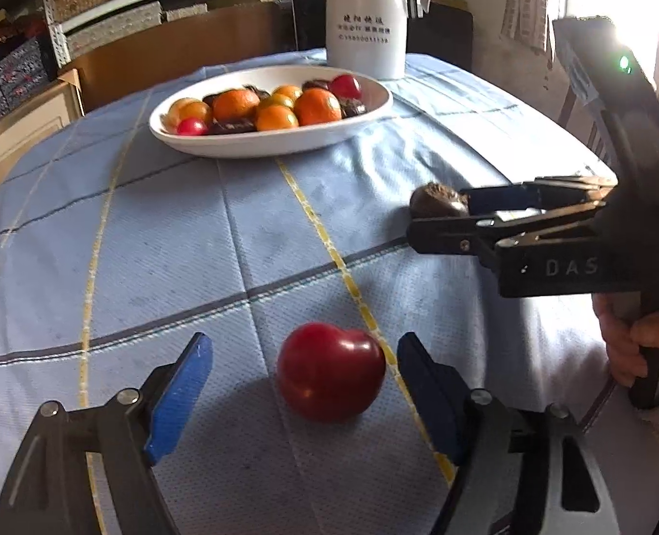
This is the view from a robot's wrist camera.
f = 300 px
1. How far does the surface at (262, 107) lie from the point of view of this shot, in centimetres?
23.2 centimetres.
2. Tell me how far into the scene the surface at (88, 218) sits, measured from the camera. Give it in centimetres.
19.3 centimetres.
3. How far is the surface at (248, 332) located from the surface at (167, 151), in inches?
9.0 inches.
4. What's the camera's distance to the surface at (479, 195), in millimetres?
186 millimetres.
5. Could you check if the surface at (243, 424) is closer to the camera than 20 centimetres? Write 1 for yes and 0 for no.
1
